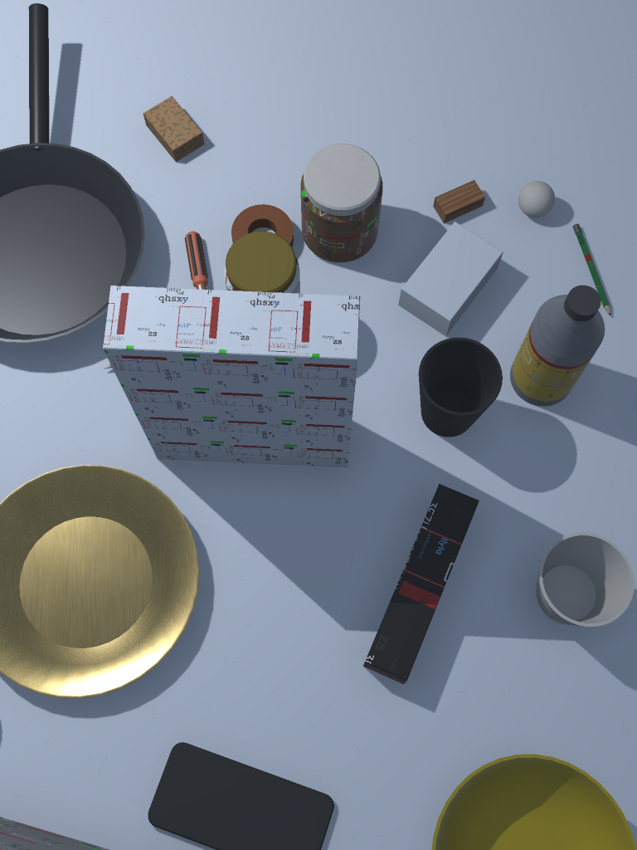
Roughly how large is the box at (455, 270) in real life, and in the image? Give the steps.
Actual size ≈ 10.8 cm
Opposite edges: (419, 318), (480, 238)
Size in the image = √((480 - 419)² + (318 - 238)²) = 101 px
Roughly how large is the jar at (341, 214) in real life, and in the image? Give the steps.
Actual size ≈ 12.8 cm
Opposite edges: (341, 144), (341, 261)
Size in the image = 261 - 144 = 117 px
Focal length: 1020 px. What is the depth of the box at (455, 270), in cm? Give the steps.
Depth = focal length · actual size / size in the image = 1020 · 10.8 / 101 = 109.1 cm
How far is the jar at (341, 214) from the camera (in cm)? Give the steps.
Depth = focal length · actual size / size in the image = 1020 · 12.8 / 117 = 111.6 cm
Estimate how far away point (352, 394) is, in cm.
85.1
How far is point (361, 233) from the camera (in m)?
1.073
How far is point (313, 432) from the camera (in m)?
0.947
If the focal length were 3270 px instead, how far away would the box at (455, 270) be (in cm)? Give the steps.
Depth = focal length · actual size / size in the image = 3270 · 10.8 / 101 = 349.7 cm
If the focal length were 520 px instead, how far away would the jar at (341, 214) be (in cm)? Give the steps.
Depth = focal length · actual size / size in the image = 520 · 12.8 / 117 = 56.9 cm
